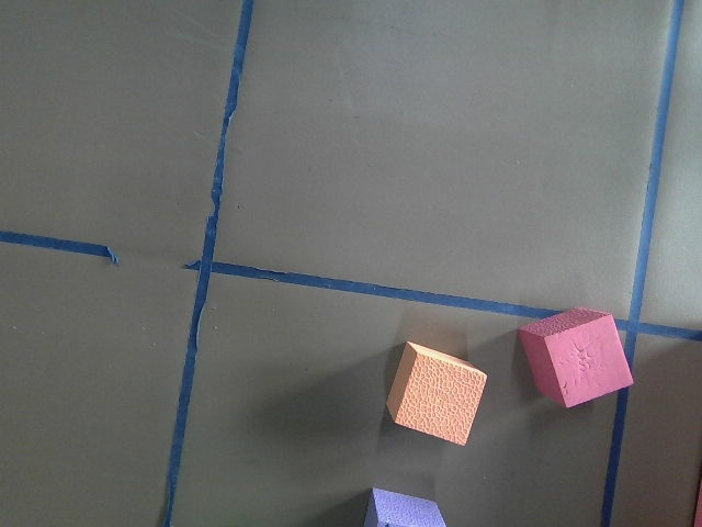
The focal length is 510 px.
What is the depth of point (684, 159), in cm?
47.7
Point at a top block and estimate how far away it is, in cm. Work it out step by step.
Pixel: (574, 350)
Opposite edges: (532, 371), (619, 341)
Apparent size = √((619 − 532)² + (371 − 341)²) = 92 px
True size ≈ 7.6 cm
Distance from the camera = focal length × true size / apparent size = 510 × 7.6 / 92 = 42.1 cm
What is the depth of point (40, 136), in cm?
45.5
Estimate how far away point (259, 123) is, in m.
0.46
